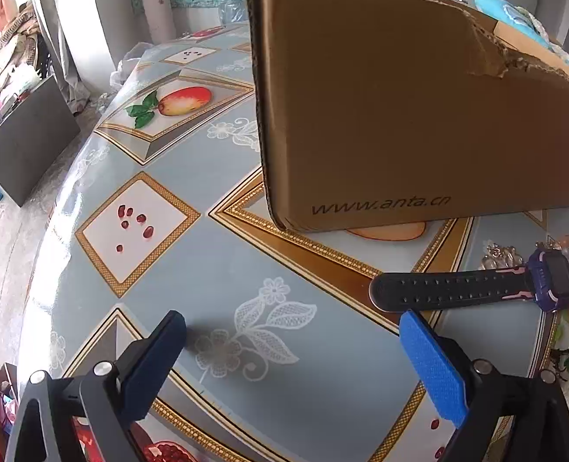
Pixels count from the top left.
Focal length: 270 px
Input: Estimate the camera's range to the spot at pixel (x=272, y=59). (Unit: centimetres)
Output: 6.4 centimetres
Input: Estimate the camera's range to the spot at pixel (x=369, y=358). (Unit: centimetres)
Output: 10.3 centimetres
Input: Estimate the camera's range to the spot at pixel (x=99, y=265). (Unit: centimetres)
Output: 12.9 centimetres
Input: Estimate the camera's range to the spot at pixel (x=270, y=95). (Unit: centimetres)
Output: 7.5 centimetres
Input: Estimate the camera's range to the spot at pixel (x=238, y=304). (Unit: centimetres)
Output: 11.9 centimetres
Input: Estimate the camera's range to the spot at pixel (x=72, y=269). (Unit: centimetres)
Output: 12.7 centimetres
